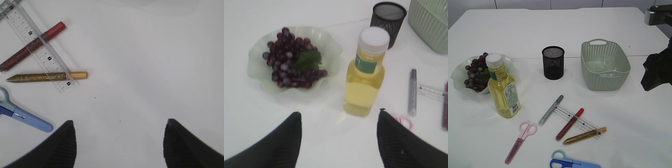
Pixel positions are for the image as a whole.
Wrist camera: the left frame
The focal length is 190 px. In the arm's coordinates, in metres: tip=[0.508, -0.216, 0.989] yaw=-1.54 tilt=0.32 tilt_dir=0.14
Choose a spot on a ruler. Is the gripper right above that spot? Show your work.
Ruler: pixel (38, 49)
Going straight down, the gripper lands at: (121, 86)
Gap right in the picture: about -0.134 m
Gap up in the picture: about 0.062 m
Picture right, in the arm's axes = (cos(yaw), sin(yaw)) = (cos(-1.54), sin(-1.54)) = (0.031, -1.000)
Picture up, in the arm's axes = (-sin(yaw), cos(yaw)) = (1.000, 0.031)
Move = gap right * picture right + gap up * picture up = -0.134 * (0.031, -1.000) + 0.062 * (1.000, 0.031) = (0.058, 0.136) m
Target = tip + move = (0.508, -0.216) + (0.058, 0.136) = (0.566, -0.080) m
Distance to move = sqrt(0.058^2 + 0.136^2) = 0.148 m
Lined up (within 0.02 m)? 0.148 >= 0.02, so no
